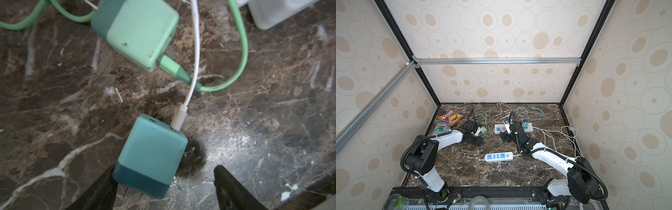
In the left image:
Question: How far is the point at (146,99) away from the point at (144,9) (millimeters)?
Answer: Around 59 mm, point to point.

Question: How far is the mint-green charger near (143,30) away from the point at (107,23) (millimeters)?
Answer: Around 23 mm, point to point.

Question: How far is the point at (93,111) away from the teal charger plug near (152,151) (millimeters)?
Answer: Around 63 mm, point to point.

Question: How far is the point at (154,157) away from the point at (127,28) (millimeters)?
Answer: Around 80 mm, point to point.

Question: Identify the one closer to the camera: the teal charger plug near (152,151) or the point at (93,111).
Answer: Going with the teal charger plug near (152,151).

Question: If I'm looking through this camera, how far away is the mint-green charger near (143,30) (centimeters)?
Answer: Around 7.6 cm.

